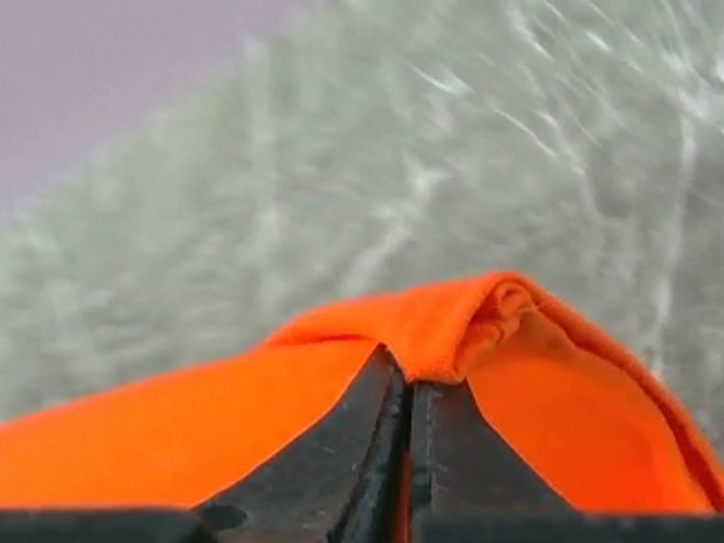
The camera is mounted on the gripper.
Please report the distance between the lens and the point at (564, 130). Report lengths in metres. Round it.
0.52 metres.

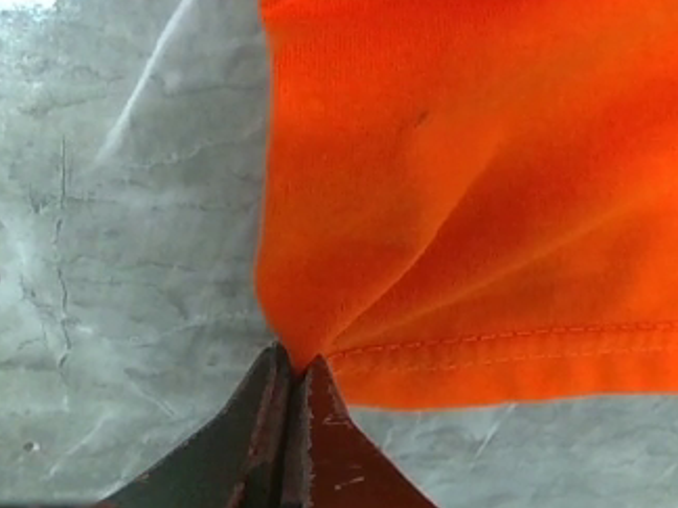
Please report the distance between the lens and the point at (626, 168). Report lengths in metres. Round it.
0.14 metres.

